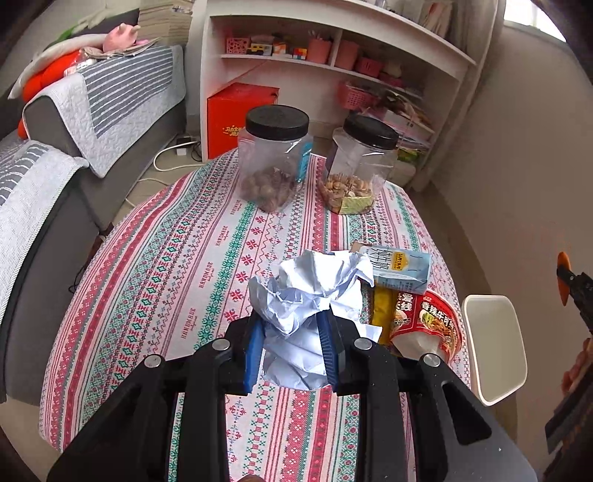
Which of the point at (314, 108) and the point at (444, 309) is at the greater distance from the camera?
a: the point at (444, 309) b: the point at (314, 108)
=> b: the point at (314, 108)
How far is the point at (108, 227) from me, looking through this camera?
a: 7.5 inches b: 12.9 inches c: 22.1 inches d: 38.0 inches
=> c: 22.1 inches
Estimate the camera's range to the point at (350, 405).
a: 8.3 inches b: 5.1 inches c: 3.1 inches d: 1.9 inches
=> a: 8.3 inches
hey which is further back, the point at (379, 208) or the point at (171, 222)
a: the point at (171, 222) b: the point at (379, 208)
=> b: the point at (379, 208)
